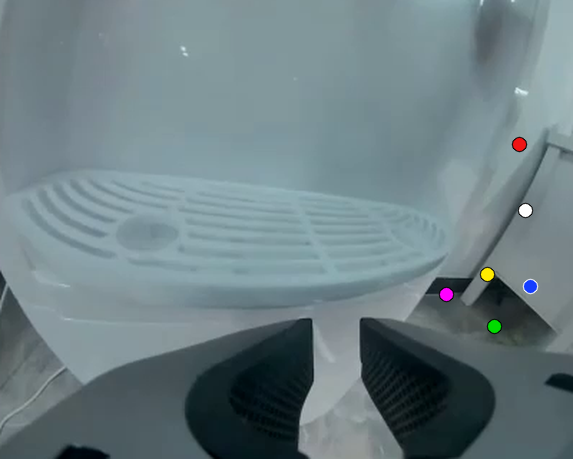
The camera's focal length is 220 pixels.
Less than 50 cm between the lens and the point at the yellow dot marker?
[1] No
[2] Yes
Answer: 1
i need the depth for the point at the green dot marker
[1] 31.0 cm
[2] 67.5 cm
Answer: 2
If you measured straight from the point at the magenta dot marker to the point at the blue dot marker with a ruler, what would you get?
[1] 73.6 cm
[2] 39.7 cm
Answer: 2
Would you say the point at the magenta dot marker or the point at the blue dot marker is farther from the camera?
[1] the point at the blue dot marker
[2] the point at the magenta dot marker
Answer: 2
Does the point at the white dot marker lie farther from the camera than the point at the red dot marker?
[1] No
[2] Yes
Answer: 2
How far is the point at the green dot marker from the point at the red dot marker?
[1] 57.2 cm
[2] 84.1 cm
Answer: 2
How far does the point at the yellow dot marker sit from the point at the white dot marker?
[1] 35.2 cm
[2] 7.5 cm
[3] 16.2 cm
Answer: 1
